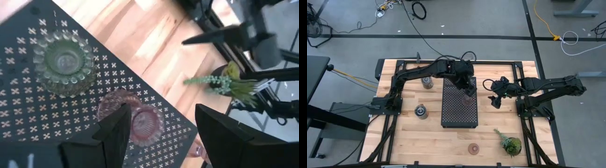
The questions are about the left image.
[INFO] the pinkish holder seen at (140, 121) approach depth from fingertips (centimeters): 2.9
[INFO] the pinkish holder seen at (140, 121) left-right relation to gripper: left
